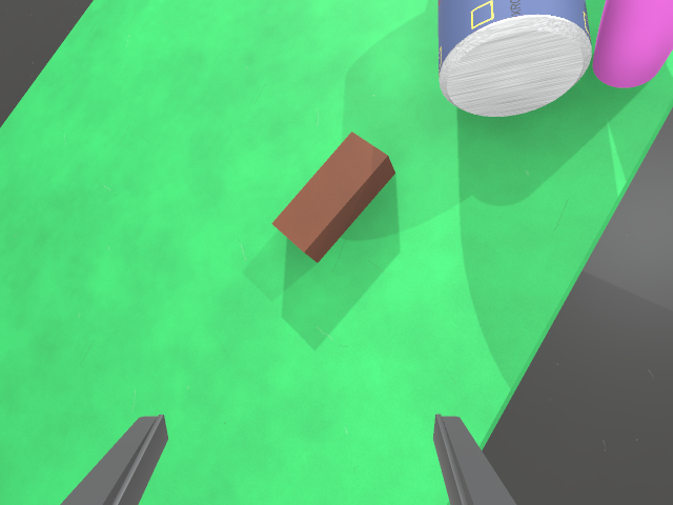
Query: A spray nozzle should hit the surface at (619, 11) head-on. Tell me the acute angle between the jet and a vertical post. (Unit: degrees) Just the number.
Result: 90
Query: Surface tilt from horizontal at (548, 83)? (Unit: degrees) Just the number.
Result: 90
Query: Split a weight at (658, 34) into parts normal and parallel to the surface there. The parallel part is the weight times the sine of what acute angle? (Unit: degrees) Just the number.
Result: 89
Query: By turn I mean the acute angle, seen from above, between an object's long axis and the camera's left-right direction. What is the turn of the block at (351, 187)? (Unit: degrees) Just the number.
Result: 46
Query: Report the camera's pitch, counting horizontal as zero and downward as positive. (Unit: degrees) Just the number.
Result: 64
